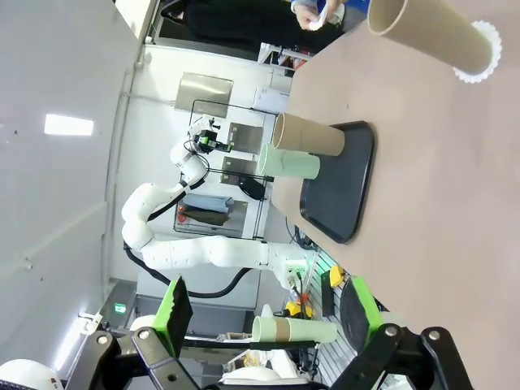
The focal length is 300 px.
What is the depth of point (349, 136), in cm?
64.2
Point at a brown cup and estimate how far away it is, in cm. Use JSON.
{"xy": [296, 133], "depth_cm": 63.0}
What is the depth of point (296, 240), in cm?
114.9
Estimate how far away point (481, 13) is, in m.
0.27
